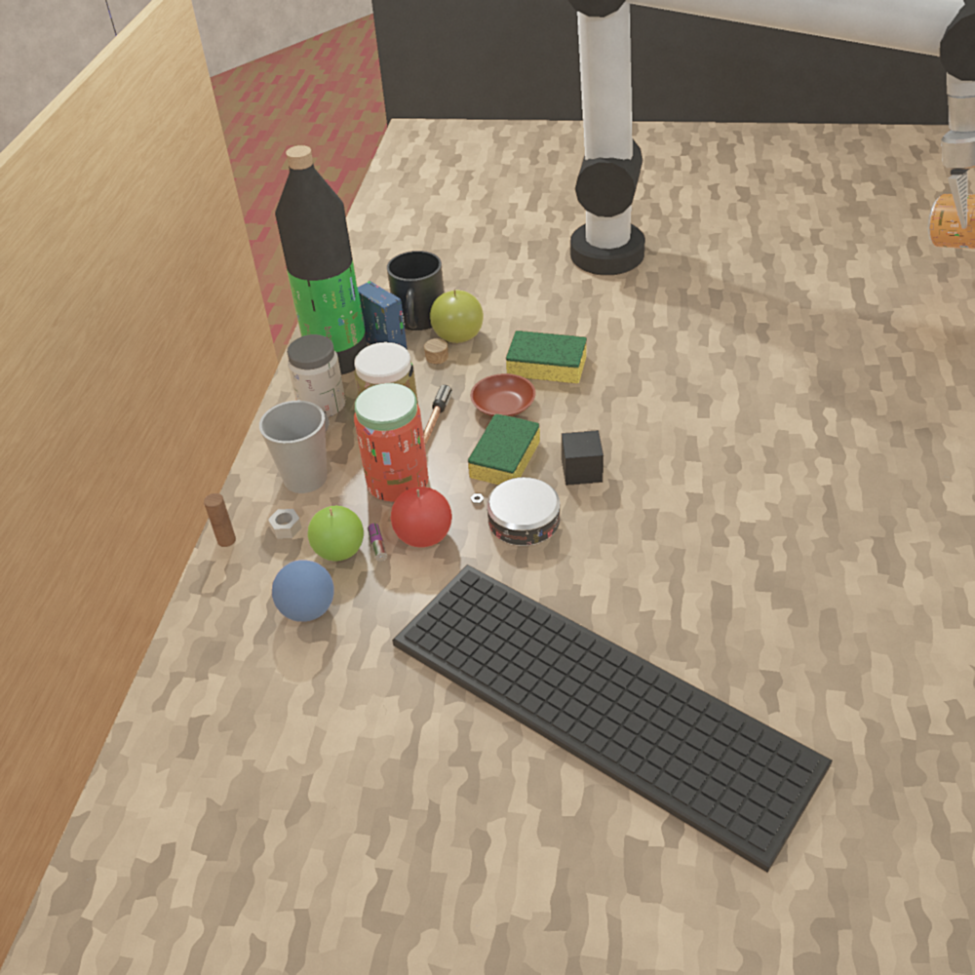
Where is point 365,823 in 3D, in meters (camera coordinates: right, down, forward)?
(-0.113, 0.312, 0.984)

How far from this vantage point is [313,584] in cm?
112.1

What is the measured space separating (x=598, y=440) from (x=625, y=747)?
0.41m

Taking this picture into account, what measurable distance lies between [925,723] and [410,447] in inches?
24.34

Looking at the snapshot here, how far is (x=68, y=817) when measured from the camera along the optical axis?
1705 millimetres

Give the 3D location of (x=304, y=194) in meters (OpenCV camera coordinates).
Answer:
(-0.225, -0.360, 1.303)

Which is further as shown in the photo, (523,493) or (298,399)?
(298,399)

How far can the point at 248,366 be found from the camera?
2.36 m

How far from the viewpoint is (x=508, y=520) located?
1.21 meters

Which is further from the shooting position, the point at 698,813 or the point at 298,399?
the point at 298,399

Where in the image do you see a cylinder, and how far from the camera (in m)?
[436, 351], 1.468 m

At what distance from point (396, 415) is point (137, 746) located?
0.44 metres

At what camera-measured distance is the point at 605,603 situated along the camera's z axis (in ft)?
3.79

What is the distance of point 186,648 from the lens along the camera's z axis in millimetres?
1143

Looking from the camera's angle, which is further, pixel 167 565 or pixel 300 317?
pixel 167 565

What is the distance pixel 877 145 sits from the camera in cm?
186.7

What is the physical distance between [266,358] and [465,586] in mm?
1456

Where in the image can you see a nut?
[283, 519]

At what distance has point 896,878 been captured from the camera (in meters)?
0.92
